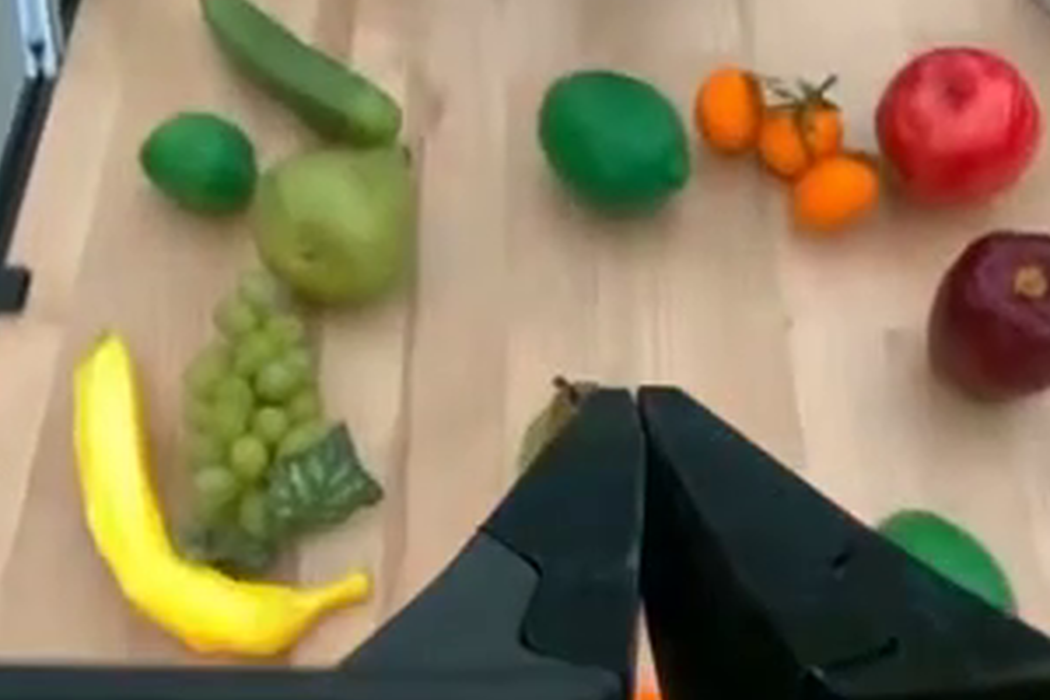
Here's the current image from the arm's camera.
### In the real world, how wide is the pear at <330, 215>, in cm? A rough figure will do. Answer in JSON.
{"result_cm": 8}

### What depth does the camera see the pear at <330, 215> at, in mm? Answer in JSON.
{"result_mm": 543}

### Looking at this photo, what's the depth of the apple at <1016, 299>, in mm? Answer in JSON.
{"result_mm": 478}

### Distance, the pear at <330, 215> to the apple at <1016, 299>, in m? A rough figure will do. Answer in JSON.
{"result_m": 0.31}

